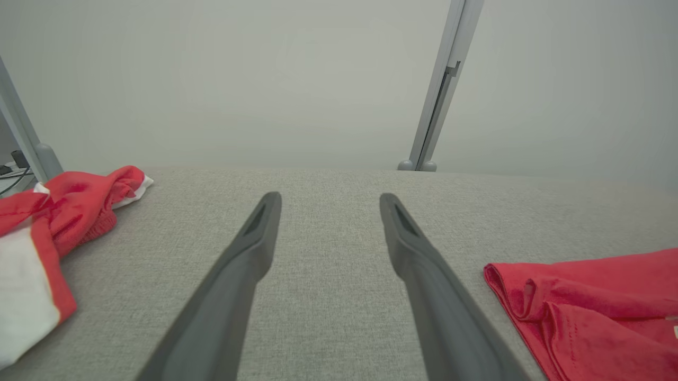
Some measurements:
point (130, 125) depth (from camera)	630 mm.
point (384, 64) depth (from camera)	586 mm.
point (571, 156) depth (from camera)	746 mm.
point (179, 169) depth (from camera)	380 mm.
